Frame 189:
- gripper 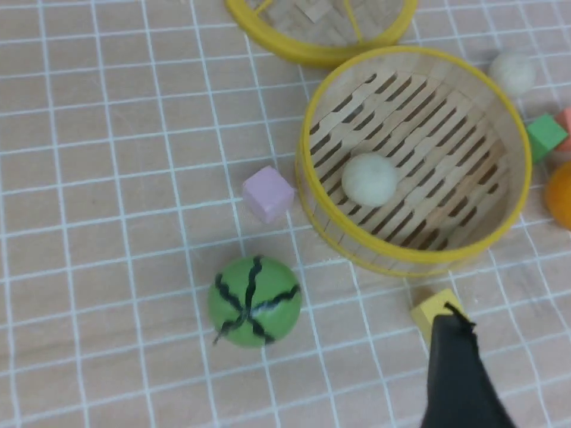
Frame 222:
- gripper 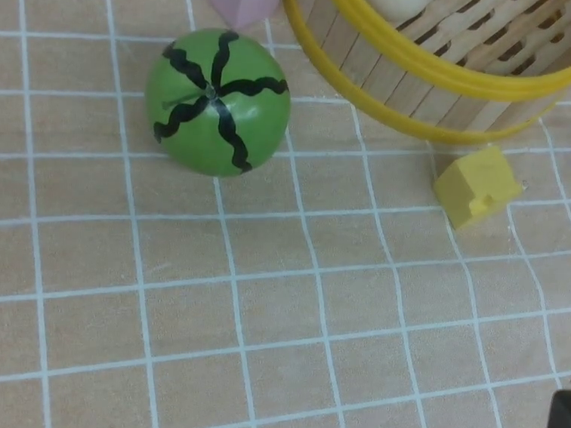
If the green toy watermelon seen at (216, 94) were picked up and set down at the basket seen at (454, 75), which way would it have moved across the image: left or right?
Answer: right
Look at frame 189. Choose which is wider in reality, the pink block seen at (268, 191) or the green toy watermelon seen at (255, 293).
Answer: green toy watermelon
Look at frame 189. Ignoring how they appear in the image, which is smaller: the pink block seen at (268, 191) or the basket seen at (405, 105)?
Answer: pink block
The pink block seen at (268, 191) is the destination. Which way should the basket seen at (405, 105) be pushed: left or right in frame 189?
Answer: left
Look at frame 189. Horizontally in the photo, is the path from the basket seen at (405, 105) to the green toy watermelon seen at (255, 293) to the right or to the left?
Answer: left
